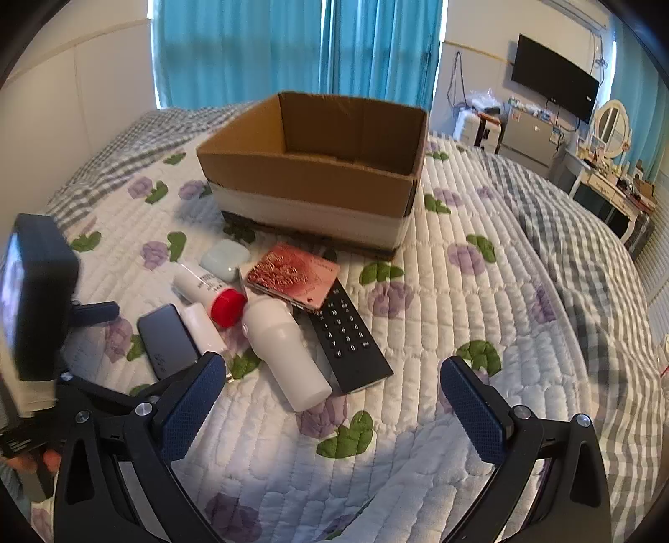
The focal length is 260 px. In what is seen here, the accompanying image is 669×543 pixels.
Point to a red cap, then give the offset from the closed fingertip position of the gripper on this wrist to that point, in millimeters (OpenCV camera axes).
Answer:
(228,308), offset (-93, -12, 81)

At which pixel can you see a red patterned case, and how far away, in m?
(292, 275), 0.227 m

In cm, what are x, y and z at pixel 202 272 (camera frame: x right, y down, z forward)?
(-12.4, -0.7, 22.2)

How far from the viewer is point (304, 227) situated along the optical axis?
9.91 inches

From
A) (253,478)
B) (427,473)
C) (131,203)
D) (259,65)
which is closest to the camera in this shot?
(427,473)

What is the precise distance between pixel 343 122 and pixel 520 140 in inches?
62.84

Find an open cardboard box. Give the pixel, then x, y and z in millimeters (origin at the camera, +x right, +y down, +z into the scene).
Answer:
(314, 166), at (-16, -89, 187)

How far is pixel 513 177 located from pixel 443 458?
468 millimetres

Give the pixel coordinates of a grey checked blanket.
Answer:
[586, 259]

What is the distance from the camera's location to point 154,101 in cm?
63.5

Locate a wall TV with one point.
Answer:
(551,79)

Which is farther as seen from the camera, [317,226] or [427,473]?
[317,226]

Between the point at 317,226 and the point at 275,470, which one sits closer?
the point at 275,470

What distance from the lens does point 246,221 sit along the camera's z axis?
278 mm

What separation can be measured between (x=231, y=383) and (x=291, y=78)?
189.9 centimetres

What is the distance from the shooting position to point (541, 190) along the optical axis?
0.331 metres

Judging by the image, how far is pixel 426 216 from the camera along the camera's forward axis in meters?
0.297

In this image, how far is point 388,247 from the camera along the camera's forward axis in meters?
0.249

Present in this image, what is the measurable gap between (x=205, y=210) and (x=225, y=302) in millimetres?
166

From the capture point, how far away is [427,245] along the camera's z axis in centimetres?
26.8

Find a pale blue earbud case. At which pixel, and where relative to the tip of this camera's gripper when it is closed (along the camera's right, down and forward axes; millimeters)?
(223, 255), offset (-117, -63, 122)

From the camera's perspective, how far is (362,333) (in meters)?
0.206

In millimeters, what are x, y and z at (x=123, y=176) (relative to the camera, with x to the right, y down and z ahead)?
(-299, -148, 251)
